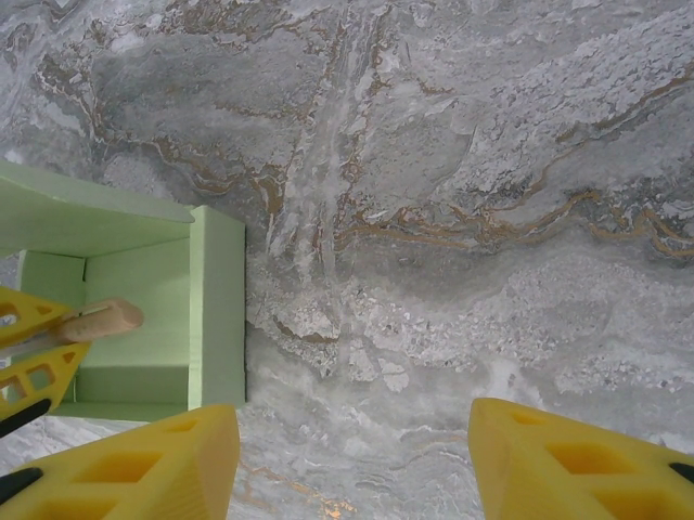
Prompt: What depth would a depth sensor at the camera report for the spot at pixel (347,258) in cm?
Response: ~21.1 cm.

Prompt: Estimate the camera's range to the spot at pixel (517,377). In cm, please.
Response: ~16.9 cm.

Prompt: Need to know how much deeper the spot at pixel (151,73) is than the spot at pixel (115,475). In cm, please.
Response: ~23.1 cm.

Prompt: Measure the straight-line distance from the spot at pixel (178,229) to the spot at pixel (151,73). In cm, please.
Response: ~15.0 cm.

